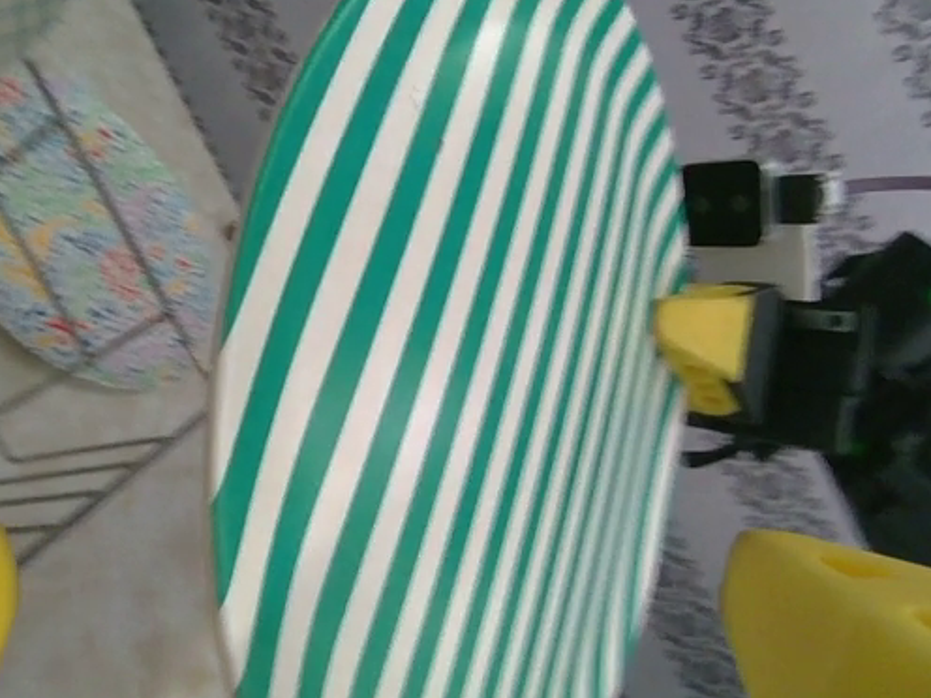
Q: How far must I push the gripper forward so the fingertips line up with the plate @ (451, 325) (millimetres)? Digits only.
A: 79
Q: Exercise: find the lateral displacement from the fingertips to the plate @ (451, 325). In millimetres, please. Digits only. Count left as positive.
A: -19
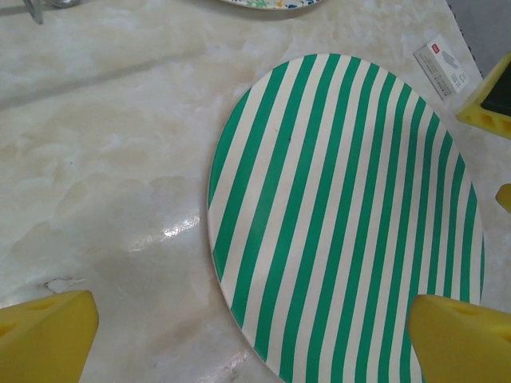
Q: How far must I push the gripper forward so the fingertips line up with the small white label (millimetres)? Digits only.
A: 249
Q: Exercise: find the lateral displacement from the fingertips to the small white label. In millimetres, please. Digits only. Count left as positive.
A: -180
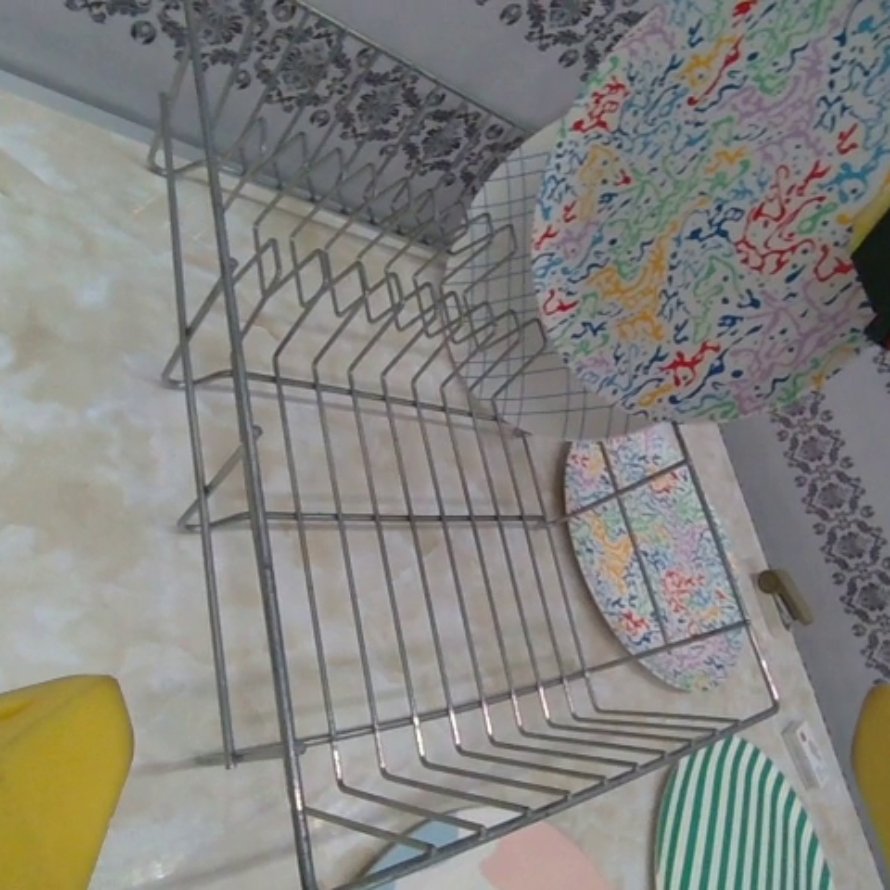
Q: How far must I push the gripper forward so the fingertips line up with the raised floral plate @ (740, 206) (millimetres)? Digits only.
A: 320
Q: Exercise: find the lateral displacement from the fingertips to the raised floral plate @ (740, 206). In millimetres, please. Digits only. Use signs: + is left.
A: -127
